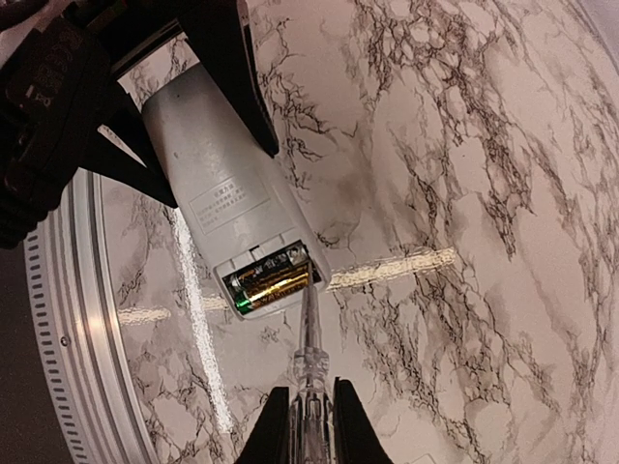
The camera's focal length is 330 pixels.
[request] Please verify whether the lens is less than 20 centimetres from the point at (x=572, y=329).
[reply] No.
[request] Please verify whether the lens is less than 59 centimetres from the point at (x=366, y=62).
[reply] Yes.
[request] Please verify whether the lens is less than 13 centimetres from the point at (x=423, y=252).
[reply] No.
